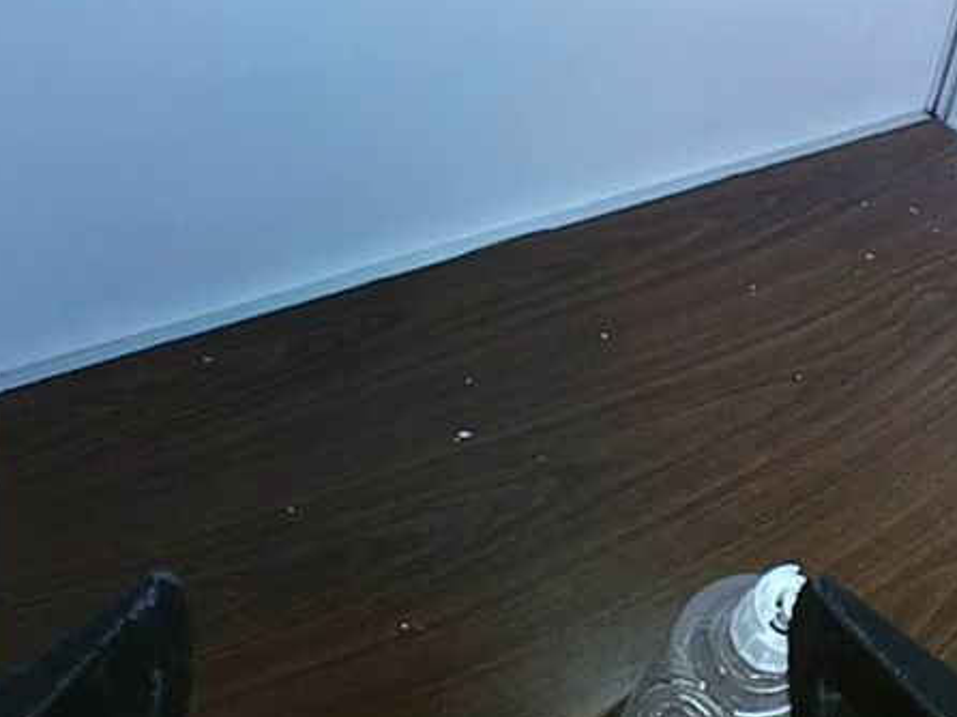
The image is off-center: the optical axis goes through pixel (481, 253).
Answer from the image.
Find the displacement vector from the gripper fingertips to the bottle, in cm, with components along the camera axes, x right, y down, z forward. -> (8.2, 10.3, 12.5)
